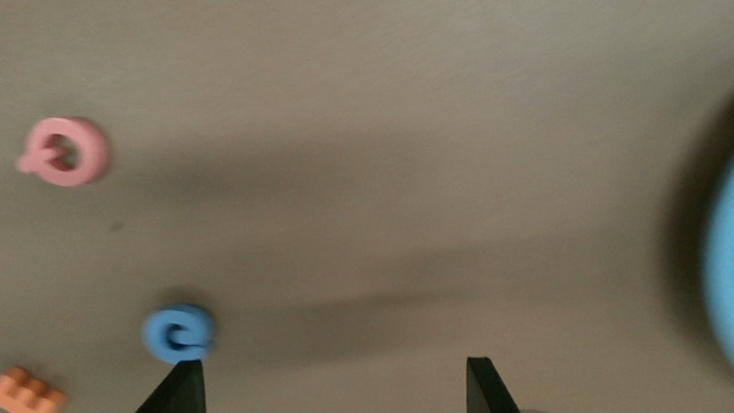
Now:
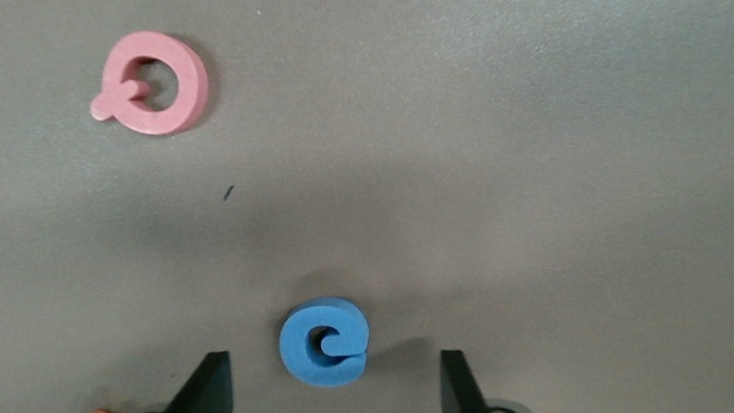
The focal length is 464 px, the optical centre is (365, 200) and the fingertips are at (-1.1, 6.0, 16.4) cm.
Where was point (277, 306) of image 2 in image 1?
[146, 305]
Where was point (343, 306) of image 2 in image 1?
[191, 311]
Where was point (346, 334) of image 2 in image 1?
[192, 330]
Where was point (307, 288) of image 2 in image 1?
[168, 295]
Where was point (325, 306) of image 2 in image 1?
[176, 310]
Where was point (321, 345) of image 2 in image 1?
[173, 336]
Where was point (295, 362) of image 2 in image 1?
[153, 346]
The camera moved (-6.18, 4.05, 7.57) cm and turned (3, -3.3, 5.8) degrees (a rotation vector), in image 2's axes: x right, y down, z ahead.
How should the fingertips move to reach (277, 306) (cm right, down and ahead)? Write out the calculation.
In image 1: (146, 305)
Lens distortion: small
With the camera's turn undone = (146, 305) rotated by (-3, 3.3, -5.8) degrees = (188, 348)
Parallax in x = 188 - 277 = -89 px
Pixels from centre = 188 - 365 = -177 px
Depth = (focal length × move right - pixels from centre × move ahead) / parallax = (464 × (-6.18) - (-177) × 7.57) / (-89) = (-2867.52 - (-1339.89)) / (-89) = -1527.63 / (-89) = 17.2 cm
Right of the camera = (x - centre x) × depth / focal length = (277 - 365) × 17.2 / 464 = -3.3 cm
Down from the camera = (y - centre y) × depth / focal length = (306 - 200) × 17.2 / 464 = 3.9 cm
Offset = (right, down, depth) - fingertips = (-3.3, 3.9, 17.2) - (-1.1, 6.0, 16.4) = (-2.2, -2.1, 0.8) cm
If I closed now, would that point be between the fingertips? no
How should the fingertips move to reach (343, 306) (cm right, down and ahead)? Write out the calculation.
In image 1: (191, 311)
Lens distortion: small
With the camera's turn undone = (191, 311) rotated by (-3, 3.3, -5.8) degrees = (232, 350)
Parallax in x = 232 - 343 = -111 px
Pixels from centre = 232 - 365 = -133 px
Depth = (focal length × move right - pixels from centre × move ahead) / parallax = (464 × (-6.18) - (-133) × 7.57) / (-111) = (-2867.52 - (-1006.81)) / (-111) = -1860.71 / (-111) = 16.8 cm
Right of the camera = (x - centre x) × depth / focal length = (343 - 365) × 16.8 / 464 = -0.8 cm
Down from the camera = (y - centre y) × depth / focal length = (306 - 200) × 16.8 / 464 = 3.8 cm
Offset = (right, down, depth) - fingertips = (-0.8, 3.8, 16.8) - (-1.1, 6.0, 16.4) = (0.3, -2.2, 0.4) cm
If I closed now, would that point be between the fingertips? no
